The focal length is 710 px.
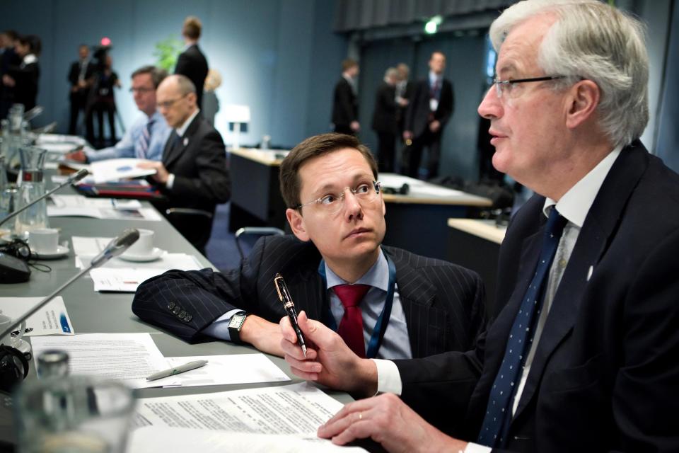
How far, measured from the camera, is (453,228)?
385cm

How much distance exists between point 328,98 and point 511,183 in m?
7.07

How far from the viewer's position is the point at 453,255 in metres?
3.87

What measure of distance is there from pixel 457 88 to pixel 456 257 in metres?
7.10

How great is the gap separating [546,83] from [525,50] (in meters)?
0.08

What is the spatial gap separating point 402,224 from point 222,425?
3.75 metres

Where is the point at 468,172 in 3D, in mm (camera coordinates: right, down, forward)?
(1887, -791, 10336)

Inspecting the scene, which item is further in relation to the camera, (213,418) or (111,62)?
(111,62)

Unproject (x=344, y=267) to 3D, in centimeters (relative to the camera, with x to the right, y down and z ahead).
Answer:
(1, 11, 184)

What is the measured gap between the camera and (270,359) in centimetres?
159

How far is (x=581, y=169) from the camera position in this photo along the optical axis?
4.34 feet

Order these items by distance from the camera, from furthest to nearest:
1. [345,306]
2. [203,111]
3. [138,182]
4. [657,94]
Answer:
[203,111] > [657,94] > [138,182] > [345,306]

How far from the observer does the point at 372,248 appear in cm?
178

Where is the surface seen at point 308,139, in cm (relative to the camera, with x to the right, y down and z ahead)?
(-8, -24, 194)

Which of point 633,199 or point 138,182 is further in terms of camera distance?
point 138,182

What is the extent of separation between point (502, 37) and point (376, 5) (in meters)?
11.8

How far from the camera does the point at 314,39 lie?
48.7ft

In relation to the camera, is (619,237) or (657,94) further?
(657,94)

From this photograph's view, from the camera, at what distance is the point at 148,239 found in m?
2.44

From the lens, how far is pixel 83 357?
4.91ft

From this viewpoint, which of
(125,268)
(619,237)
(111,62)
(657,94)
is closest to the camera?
(619,237)

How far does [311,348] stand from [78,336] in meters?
0.59

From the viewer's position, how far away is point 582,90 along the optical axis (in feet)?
4.22
